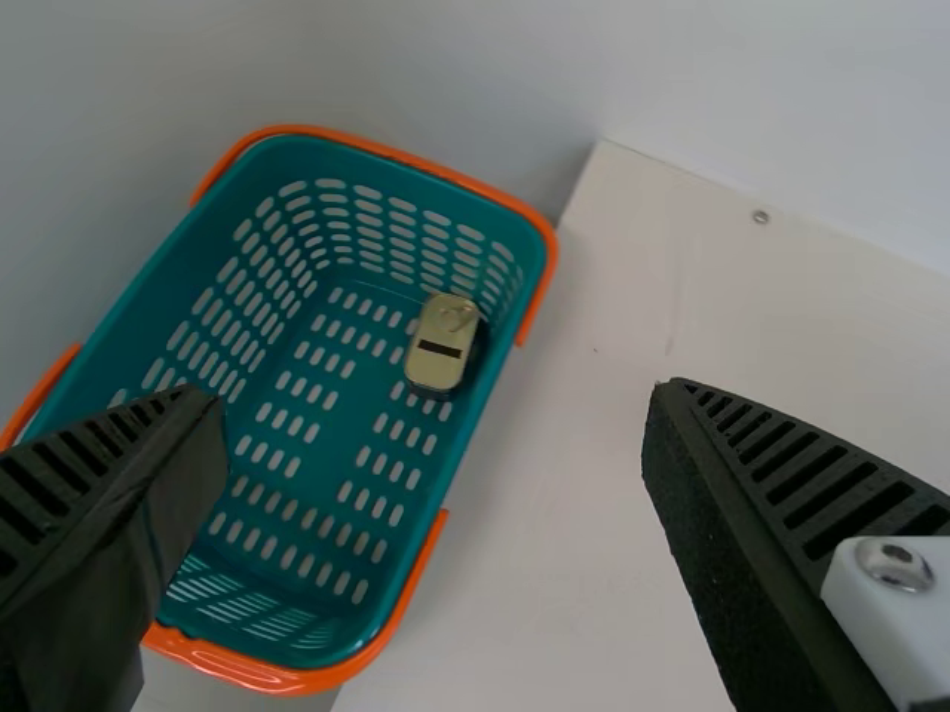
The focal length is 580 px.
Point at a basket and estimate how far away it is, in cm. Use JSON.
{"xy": [215, 251], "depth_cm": 44.0}
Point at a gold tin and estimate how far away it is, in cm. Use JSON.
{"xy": [443, 344], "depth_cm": 56.2}
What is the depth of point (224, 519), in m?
0.504
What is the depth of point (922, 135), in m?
0.443
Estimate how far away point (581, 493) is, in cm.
42.8
